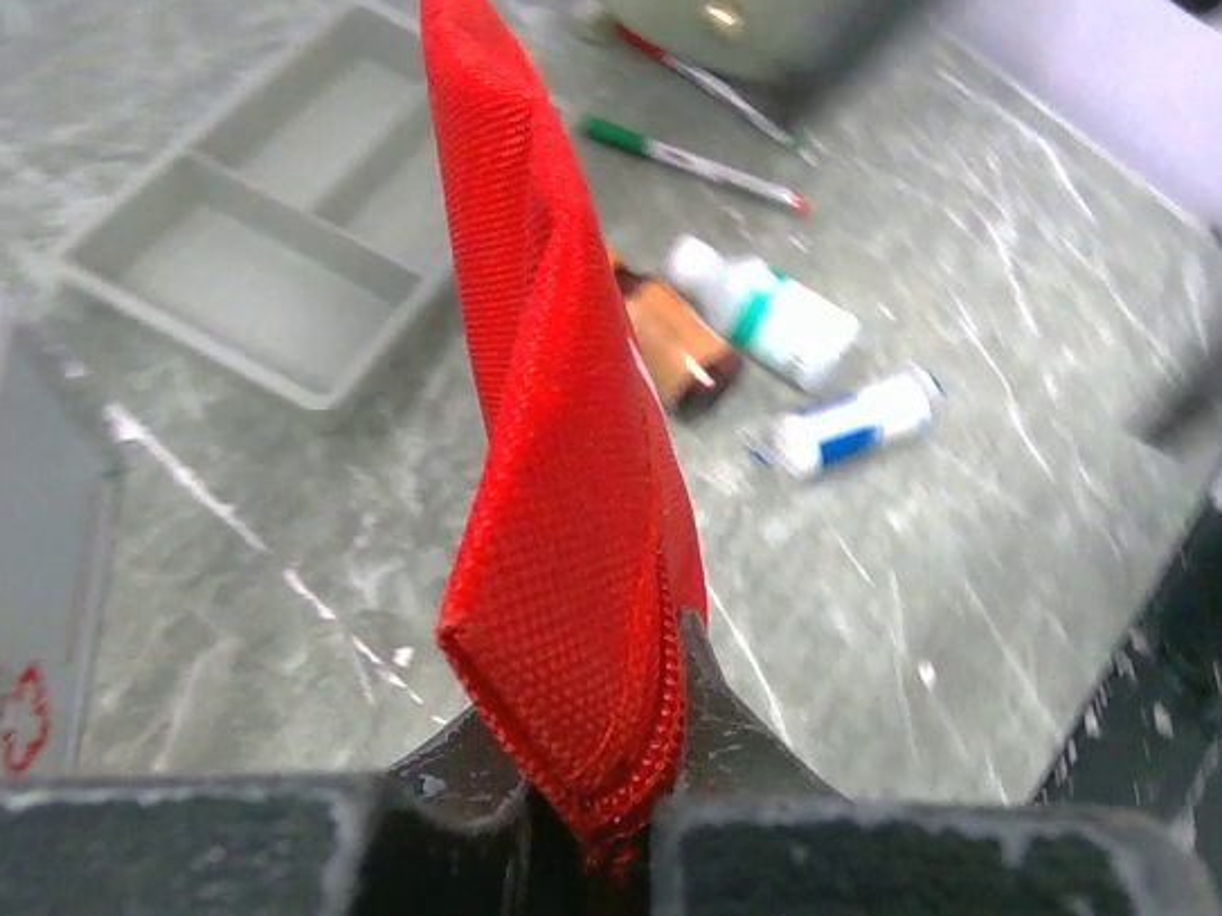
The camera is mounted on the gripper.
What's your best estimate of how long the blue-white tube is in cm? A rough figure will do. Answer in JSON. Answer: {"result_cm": 11}
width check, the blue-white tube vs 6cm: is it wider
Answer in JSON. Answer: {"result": false}
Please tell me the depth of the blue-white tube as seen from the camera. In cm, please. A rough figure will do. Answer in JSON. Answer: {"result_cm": 43}
